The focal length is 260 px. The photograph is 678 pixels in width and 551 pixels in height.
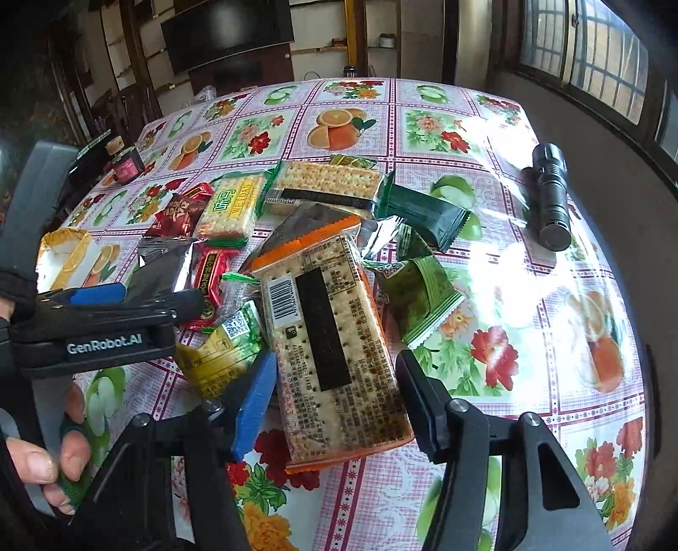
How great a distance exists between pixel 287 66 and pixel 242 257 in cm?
234.6

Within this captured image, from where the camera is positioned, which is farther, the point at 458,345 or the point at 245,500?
the point at 458,345

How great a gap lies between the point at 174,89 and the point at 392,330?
3036mm

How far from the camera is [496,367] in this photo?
0.415ft

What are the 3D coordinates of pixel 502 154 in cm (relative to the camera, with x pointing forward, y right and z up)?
(23.9, 20.1, 15.9)

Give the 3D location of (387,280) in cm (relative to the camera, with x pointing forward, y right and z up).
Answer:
(13.5, 2.7, 0.3)

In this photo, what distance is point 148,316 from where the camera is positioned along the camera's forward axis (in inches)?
3.68

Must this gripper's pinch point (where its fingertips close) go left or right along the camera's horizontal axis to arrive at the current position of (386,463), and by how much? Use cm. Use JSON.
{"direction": "right", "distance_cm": 2.3}

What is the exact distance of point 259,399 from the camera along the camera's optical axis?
0.088 meters

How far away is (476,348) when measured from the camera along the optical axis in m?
0.135

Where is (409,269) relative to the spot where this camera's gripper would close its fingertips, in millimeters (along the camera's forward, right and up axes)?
(0, 37, 45)

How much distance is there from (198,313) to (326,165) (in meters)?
0.149

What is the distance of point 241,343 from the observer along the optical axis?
119 mm

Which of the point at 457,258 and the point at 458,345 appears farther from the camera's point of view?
the point at 457,258

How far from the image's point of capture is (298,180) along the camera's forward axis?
19.9 centimetres

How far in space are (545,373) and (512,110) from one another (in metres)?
0.408

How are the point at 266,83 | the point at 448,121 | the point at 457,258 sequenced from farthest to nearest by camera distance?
the point at 266,83
the point at 448,121
the point at 457,258

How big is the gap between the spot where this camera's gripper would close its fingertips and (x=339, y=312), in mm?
27

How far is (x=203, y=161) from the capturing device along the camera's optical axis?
0.306m

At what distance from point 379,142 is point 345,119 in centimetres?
6.7

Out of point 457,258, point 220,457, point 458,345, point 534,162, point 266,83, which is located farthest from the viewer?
point 266,83

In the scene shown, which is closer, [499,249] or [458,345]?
[458,345]

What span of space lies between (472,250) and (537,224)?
0.097m

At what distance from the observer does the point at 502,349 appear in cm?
13.2

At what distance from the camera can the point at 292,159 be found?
270 millimetres

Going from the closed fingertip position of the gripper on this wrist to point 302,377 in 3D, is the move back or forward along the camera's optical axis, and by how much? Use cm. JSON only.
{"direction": "back", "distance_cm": 1.8}

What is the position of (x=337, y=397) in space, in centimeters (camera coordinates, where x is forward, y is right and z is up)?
(10.3, 0.0, -4.7)
